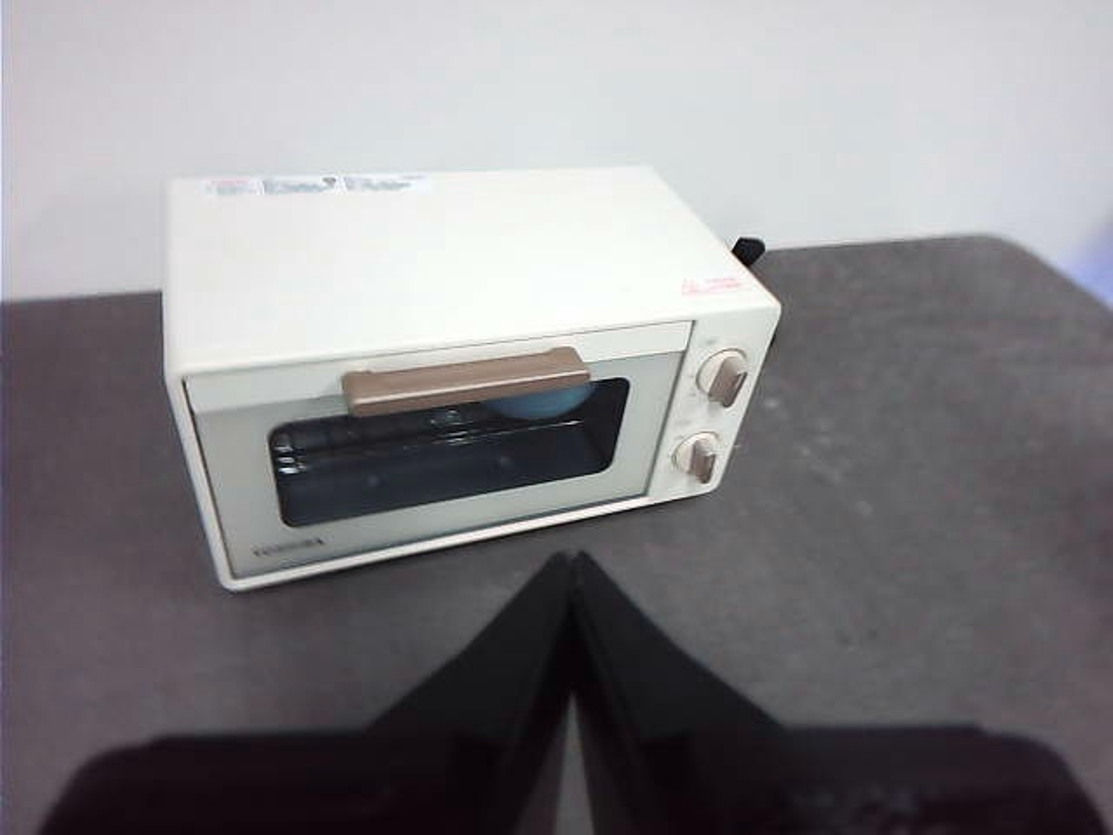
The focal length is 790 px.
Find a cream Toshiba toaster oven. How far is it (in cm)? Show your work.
Pixel: (419, 360)
Edge pixels: (168, 385), (760, 366)
Apparent size = sqrt((760 - 168)^2 + (385 - 366)^2) = 592 px
Physical size: about 35.2 cm
Depth = focal length * physical size / apparent size = 790 * 35.2 / 592 = 47.0 cm
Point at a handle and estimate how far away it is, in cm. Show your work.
Pixel: (373, 392)
Edge pixels: (345, 396), (585, 366)
Apparent size = sqrt((585 - 345)^2 + (396 - 366)^2) = 242 px
Physical size: about 13.2 cm
Depth = focal length * physical size / apparent size = 790 * 13.2 / 242 = 43.1 cm
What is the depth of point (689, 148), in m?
0.86
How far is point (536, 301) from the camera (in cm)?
46.6
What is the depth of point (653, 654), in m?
0.09
